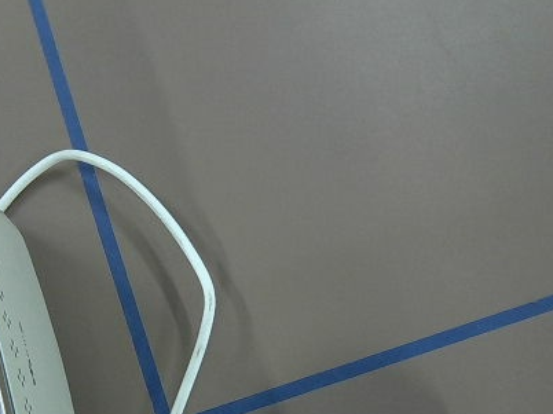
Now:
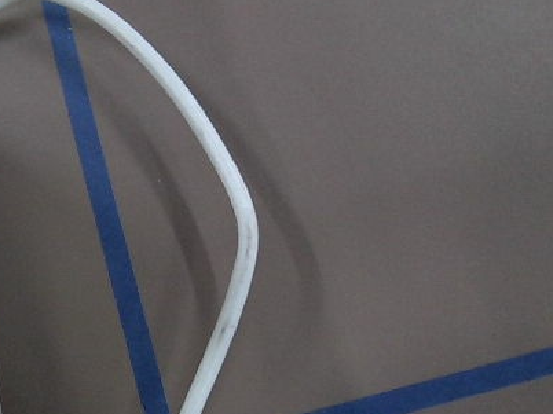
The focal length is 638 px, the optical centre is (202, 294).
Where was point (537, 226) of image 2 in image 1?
[368, 285]
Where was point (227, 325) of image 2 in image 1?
[200, 348]
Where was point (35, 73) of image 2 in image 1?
[75, 202]
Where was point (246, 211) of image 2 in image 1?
[208, 284]
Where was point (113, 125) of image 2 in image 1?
[125, 233]
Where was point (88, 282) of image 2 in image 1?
[115, 327]
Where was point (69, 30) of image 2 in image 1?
[95, 176]
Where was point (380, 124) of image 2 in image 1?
[280, 229]
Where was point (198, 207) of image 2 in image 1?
[178, 280]
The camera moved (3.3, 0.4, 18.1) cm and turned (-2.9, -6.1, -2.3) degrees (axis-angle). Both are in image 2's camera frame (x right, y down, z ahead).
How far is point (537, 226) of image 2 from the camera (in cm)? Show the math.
Same point in image 1: (368, 285)
Lens distortion: small
Corrected for the turn = (368, 285) rotated by (2.9, 6.1, 2.3) degrees = (444, 260)
Shift in x = 444 - 537 = -93 px
Pixels from centre = 444 - 202 = 242 px
Depth = (focal length * move right - pixels from centre * move ahead) / shift = (638 * 3.3 - 242 * 18.1) / (-93) = (2105.4 - 4380.2) / (-93) = -2274.8 / (-93) = 24.5 cm
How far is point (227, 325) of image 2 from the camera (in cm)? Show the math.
Same point in image 1: (200, 348)
Lens distortion: small
Corrected for the turn = (200, 348) rotated by (2.9, 6.1, 2.3) degrees = (267, 317)
Shift in x = 267 - 227 = 40 px
Pixels from centre = 267 - 202 = 65 px
Depth = (focal length * move right - pixels from centre * move ahead) / shift = (638 * 3.3 - 65 * 18.1) / 40 = (2105.4 - 1176.5) / 40 = 928.9 / 40 = 23.2 cm
